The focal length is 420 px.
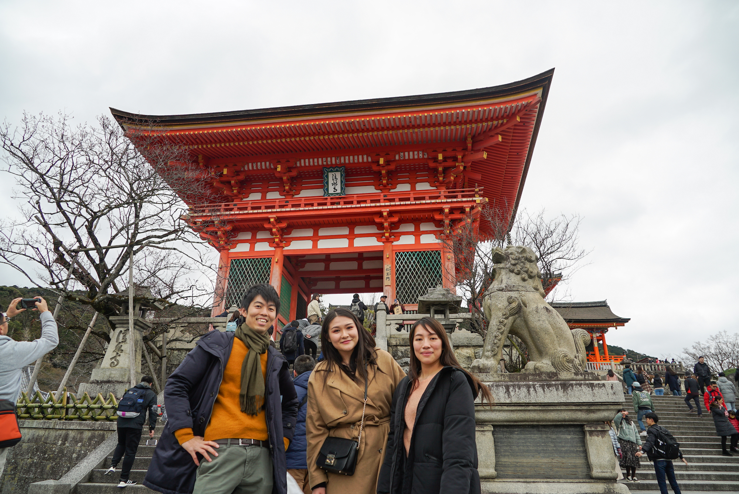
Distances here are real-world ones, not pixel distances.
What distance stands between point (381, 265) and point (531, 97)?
8070mm

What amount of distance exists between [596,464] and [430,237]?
10.3m

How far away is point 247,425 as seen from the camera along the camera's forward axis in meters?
2.09

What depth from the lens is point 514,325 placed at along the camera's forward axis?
4020 mm

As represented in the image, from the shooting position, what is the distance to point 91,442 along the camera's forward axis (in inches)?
229

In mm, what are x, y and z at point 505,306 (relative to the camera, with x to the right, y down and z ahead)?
(1283, 560, 4000)

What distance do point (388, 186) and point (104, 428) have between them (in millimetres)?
10738

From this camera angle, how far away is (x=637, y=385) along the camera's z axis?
9.54 m

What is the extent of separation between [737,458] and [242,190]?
14704mm

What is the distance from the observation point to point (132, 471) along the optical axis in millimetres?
5160

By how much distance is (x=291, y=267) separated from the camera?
51.0 ft

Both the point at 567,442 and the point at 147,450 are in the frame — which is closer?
the point at 567,442

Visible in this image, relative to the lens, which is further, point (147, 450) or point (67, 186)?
point (67, 186)

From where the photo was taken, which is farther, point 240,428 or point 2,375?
point 2,375

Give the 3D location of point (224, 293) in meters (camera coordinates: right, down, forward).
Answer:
(-4.17, 1.33, 12.18)

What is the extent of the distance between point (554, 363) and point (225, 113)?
1275cm

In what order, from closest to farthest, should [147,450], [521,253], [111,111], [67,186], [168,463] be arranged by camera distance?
[168,463] < [521,253] < [147,450] < [67,186] < [111,111]

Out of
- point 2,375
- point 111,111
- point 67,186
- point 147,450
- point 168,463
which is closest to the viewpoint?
point 168,463

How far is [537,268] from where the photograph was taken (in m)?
4.36

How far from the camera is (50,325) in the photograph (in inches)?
123

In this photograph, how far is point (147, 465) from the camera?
17.5ft

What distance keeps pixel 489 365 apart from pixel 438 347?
175cm

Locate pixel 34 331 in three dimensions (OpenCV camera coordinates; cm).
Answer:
(-1300, 326, 1644)
